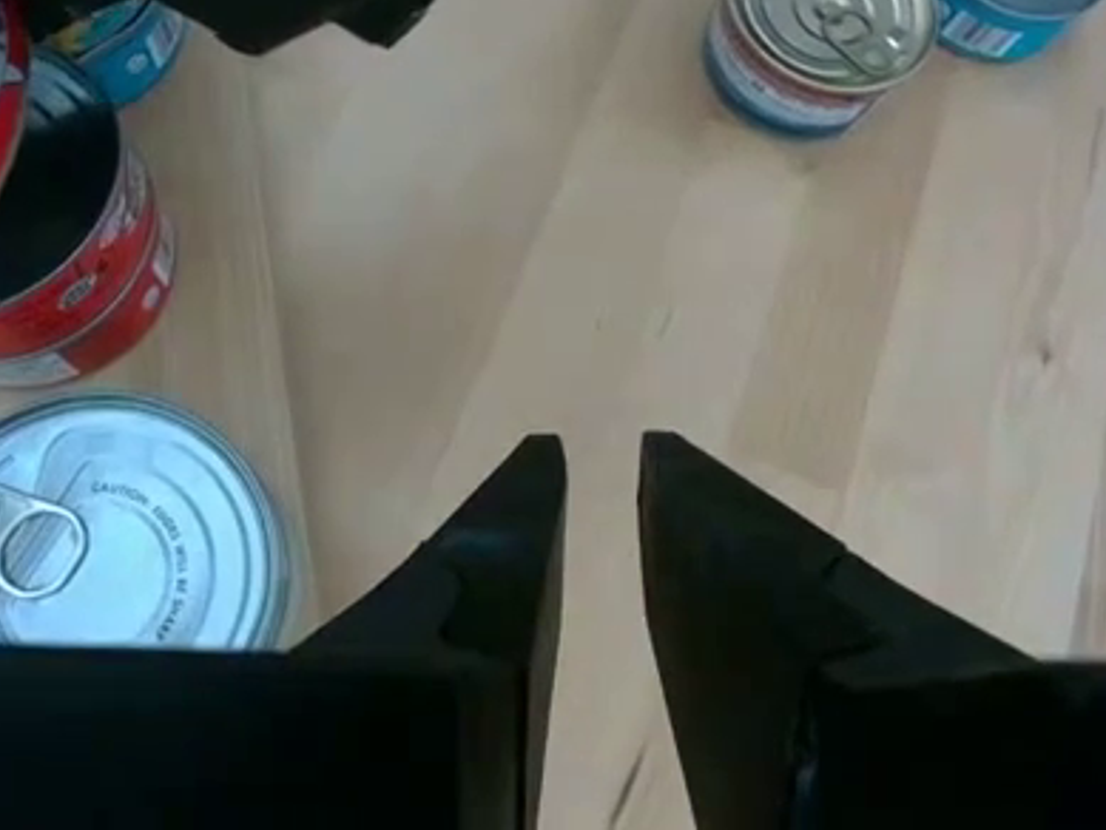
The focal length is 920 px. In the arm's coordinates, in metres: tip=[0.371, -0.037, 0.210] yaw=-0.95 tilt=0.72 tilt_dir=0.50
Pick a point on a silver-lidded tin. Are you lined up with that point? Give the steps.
Silver-lidded tin: at (92, 561)
Where the gripper would land if lowered straight down: (471, 616)
Gap right in the image ≈ -0.094 m
Gap up in the image ≈ 0.004 m
Image right, in the arm's axes = (cos(yaw), sin(yaw)) = (cos(-0.95), sin(-0.95)) = (0.582, -0.813)
Image up, in the arm's axes = (-sin(yaw), cos(yaw)) = (0.813, 0.582)
Move = gap right × image right + gap up × image up = -0.094 × (0.582, -0.813) + 0.004 × (0.813, 0.582) = (-0.051, 0.079) m
New position = tip + move = (0.371, -0.037) + (-0.051, 0.079) = (0.320, 0.042) m
Distance to move = √((-0.051)² + 0.079²) = 0.094 m
Lined up (within 0.02 m)? 0.094 ≥ 0.02, so no
